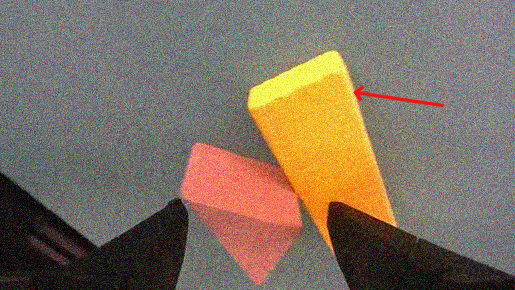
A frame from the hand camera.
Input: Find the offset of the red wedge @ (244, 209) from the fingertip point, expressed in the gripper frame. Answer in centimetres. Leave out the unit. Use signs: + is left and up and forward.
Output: [+0.6, +0.7, -1.0]
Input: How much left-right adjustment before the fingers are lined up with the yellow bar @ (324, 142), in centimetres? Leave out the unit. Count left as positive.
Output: -1.9
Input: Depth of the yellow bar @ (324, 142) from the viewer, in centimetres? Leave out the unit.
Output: 9.2
